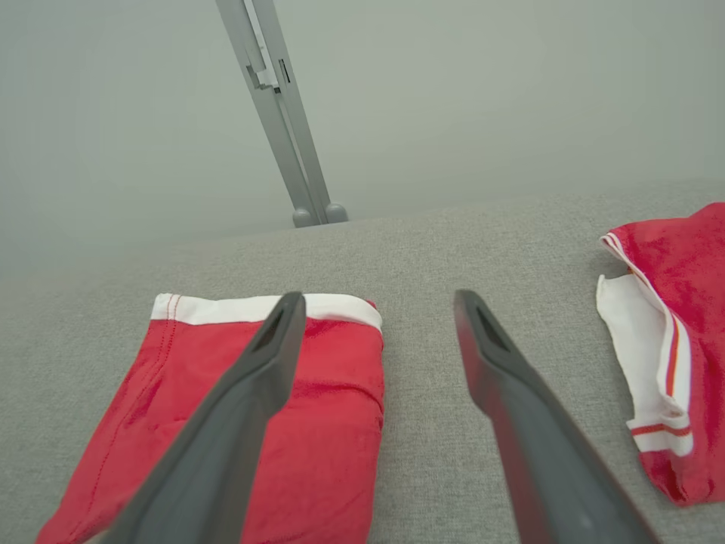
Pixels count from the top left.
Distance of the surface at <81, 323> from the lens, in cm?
Approx. 36.9 centimetres
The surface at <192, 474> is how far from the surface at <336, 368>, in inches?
Approx. 6.2 inches
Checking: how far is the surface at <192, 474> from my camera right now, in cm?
Approx. 5.9 centimetres
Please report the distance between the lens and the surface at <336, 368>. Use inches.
Approx. 8.4 inches
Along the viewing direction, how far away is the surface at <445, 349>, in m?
Approx. 0.259 metres
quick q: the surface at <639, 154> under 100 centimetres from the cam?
Yes
